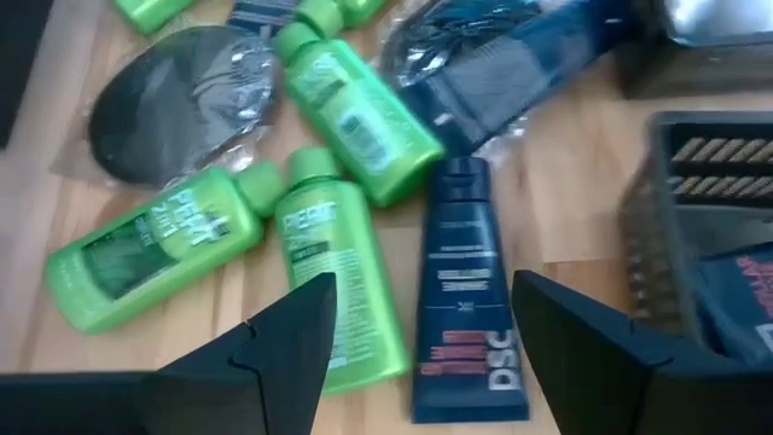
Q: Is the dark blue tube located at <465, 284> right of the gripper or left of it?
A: Right
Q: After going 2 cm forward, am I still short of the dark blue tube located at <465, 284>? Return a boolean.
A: True
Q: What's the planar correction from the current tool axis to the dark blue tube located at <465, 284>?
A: Right: 1.7 cm; down: 2.1 cm
